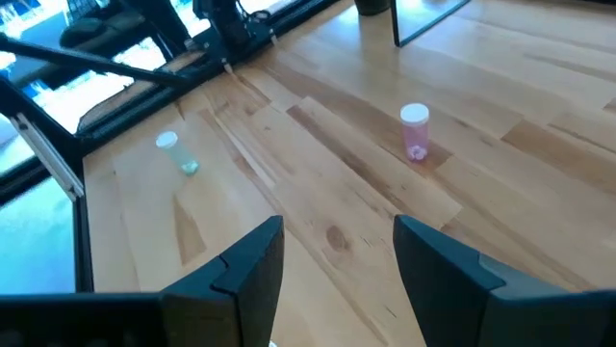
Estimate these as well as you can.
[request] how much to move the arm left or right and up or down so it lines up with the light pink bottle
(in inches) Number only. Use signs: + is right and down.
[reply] (+3.4, -0.2)
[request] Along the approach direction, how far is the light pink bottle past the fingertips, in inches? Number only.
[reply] 8.1
